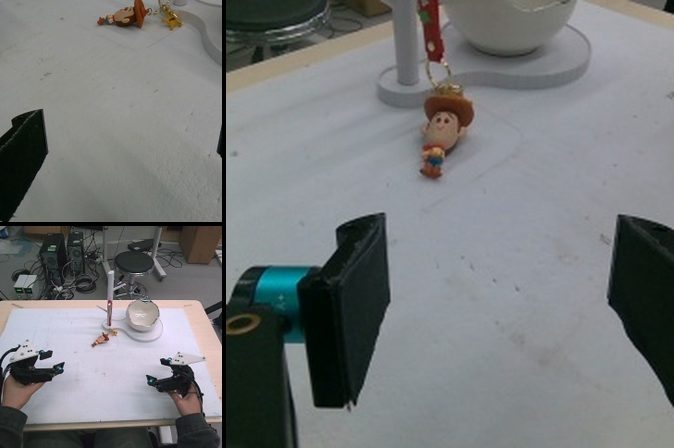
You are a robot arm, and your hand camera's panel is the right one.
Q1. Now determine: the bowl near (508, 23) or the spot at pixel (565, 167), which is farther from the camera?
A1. The bowl near (508, 23)

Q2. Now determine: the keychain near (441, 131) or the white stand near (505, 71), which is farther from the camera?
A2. The white stand

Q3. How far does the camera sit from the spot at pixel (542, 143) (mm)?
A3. 336mm

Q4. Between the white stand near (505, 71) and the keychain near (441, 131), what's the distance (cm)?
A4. 12.7cm

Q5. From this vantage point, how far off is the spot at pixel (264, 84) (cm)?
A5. 39.0cm

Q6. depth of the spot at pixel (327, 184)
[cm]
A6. 29.5cm

